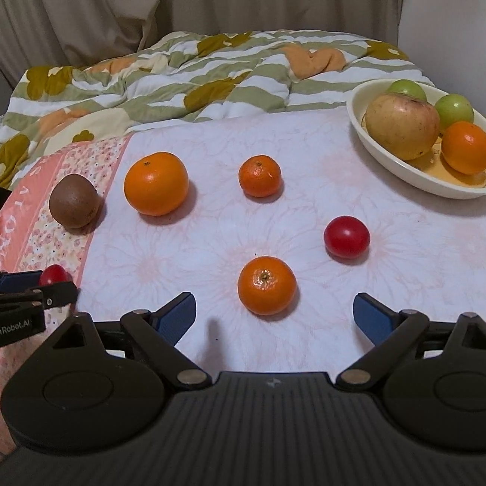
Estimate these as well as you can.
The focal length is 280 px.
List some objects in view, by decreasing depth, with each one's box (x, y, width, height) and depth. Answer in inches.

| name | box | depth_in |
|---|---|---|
| green round fruit | [387, 80, 40, 22] | 10.0 |
| green round fruit | [434, 94, 40, 40] | 9.5 |
| orange fruit | [239, 155, 43, 43] | 8.6 |
| brown kiwi | [49, 173, 52, 56] | 8.2 |
| orange fruit | [124, 152, 65, 64] | 8.0 |
| orange fruit | [237, 256, 60, 60] | 6.4 |

